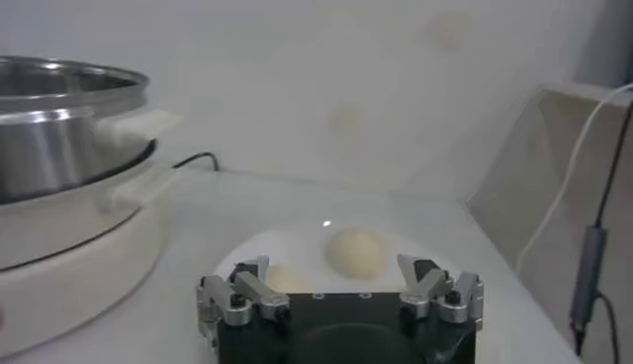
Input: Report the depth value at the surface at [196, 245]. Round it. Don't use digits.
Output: Eighteen inches.
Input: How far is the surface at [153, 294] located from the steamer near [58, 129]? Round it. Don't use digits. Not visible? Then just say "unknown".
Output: Eight inches.
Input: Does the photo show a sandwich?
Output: No.
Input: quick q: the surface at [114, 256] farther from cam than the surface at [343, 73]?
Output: No.
